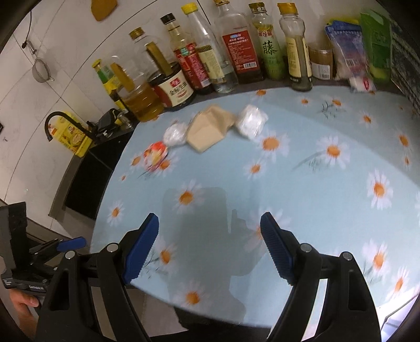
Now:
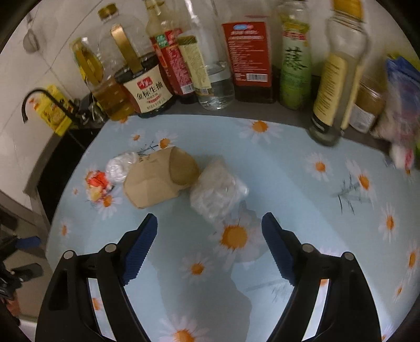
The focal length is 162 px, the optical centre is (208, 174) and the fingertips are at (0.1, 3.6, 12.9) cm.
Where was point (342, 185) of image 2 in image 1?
[322, 106]
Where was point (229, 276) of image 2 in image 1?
[277, 165]
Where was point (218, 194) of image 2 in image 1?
[254, 120]
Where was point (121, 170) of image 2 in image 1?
[178, 131]
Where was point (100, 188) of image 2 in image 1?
[160, 151]
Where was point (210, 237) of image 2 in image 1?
[256, 148]
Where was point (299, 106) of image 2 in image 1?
[281, 76]
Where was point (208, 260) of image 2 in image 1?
[260, 160]
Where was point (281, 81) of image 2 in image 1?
[265, 64]
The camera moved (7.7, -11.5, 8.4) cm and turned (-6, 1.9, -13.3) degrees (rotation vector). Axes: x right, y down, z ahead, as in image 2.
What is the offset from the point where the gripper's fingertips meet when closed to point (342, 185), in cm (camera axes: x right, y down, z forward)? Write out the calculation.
In image 1: (322, 106)
Lens distortion: too large to triangulate
Depth by eye ≈ 14.6 cm
Right of the camera ≈ 16.5 cm
Down from the camera ≈ 1.4 cm
Offset = (right, down, depth) - fingertips = (16.5, 1.4, 14.6) - (0.1, 3.6, 12.9) = (16.4, -2.2, 1.7) cm
Between the fingers? no
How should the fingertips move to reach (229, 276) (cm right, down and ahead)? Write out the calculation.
In image 1: (277, 165)
Lens distortion: too large to triangulate
Depth by eye ≈ 13.7 cm
Right of the camera ≈ 2.1 cm
Down from the camera ≈ 10.2 cm
Offset = (right, down, depth) - fingertips = (2.1, 10.2, 13.7) - (0.1, 3.6, 12.9) = (2.0, 6.6, 0.8) cm
Between the fingers? no
